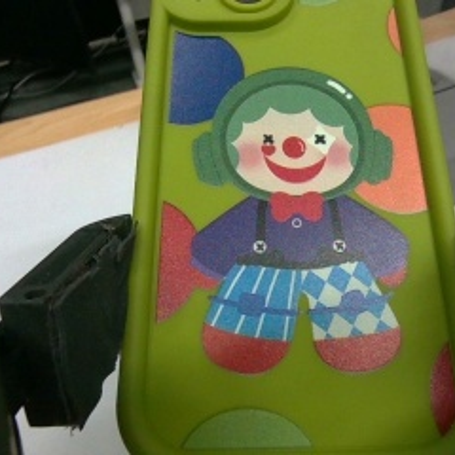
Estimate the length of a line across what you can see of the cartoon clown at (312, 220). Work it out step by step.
Physical size: about 3.7 cm
Edge pixels: (215, 220), (385, 220)
Size in pixels = 385 - 215 = 170 px
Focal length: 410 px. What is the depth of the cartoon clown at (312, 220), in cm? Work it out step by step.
Distance = focal length * physical size / size in pixels = 410 * 3.7 / 170 = 8.9 cm
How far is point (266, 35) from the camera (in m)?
0.105
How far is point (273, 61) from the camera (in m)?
0.102
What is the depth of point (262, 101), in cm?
9.8
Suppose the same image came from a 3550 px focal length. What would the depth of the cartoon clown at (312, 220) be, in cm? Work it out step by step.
Distance = focal length * physical size / size in pixels = 3550 * 3.7 / 170 = 77.3 cm
